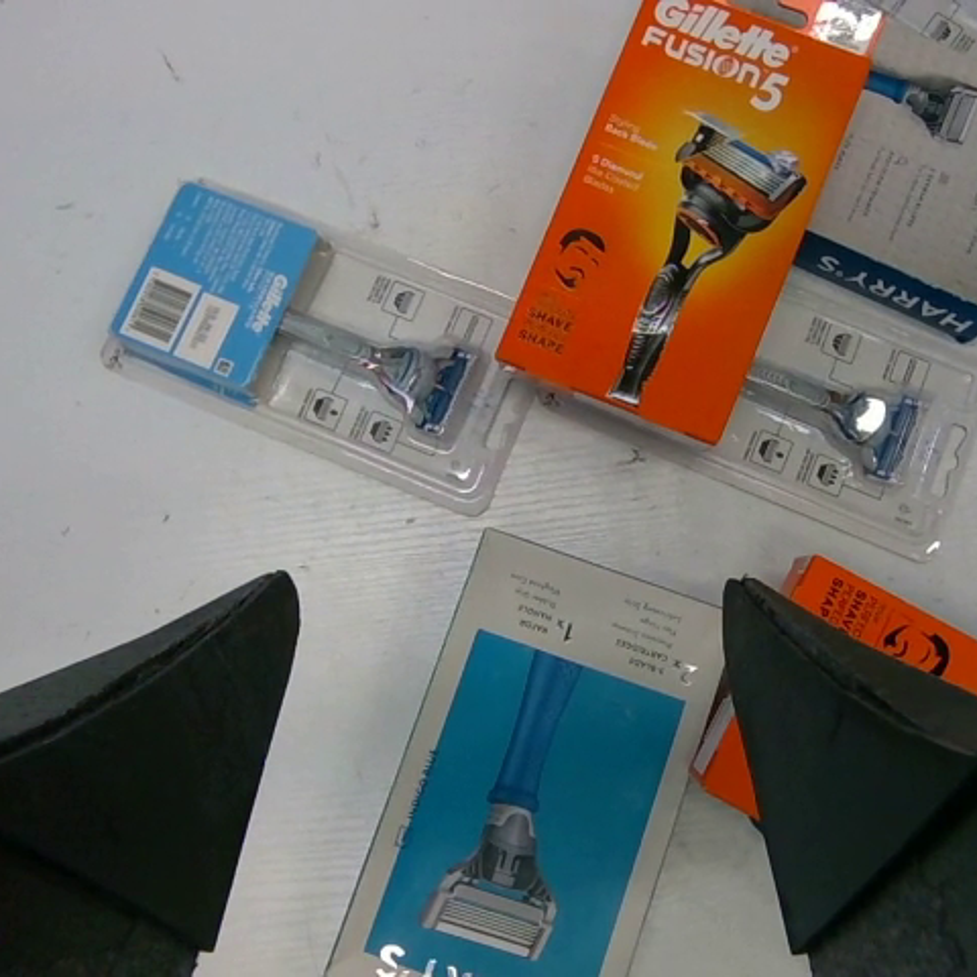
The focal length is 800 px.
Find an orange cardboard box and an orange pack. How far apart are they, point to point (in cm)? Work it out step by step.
Orange cardboard box: pixel (831, 591), depth ≈ 30.4 cm
Orange pack: pixel (717, 131), depth ≈ 33.1 cm
Gap in the image plane ≈ 19.2 cm
Depth gap = 33.1 - 30.4 = 2.7 cm
Distance = √(gap in the image plane² + depth gap²) = √(19.2² + 2.7²) = 19.4 cm
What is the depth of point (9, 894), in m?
0.069
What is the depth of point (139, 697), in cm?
9.0
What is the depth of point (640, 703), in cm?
32.2
